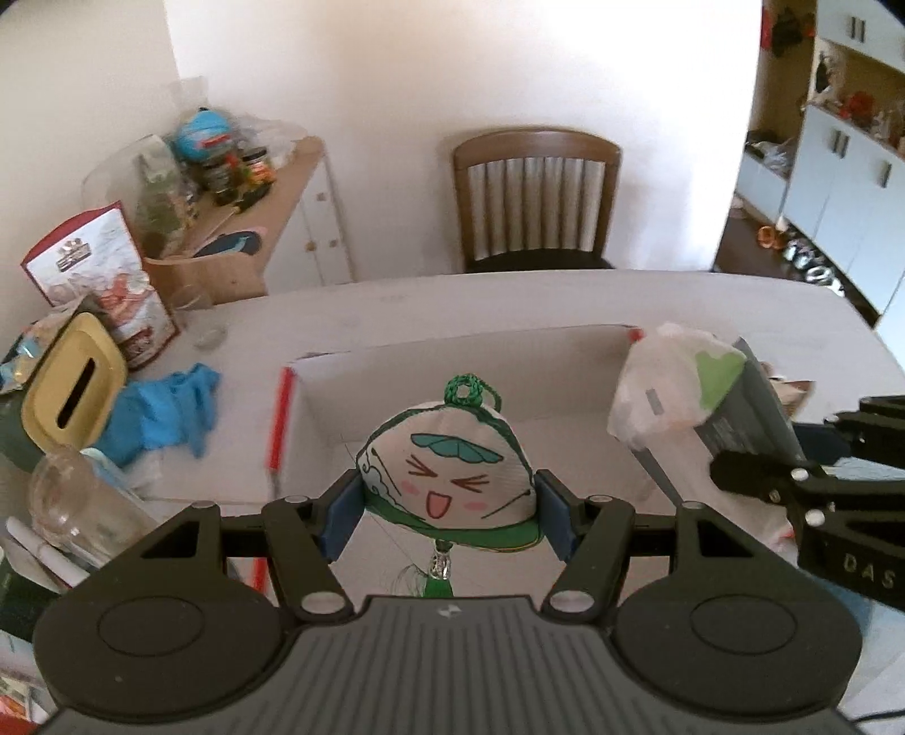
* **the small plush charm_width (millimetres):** 54
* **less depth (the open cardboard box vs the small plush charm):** small plush charm
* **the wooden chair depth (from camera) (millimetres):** 1063
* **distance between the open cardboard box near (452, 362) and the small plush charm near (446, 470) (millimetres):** 204
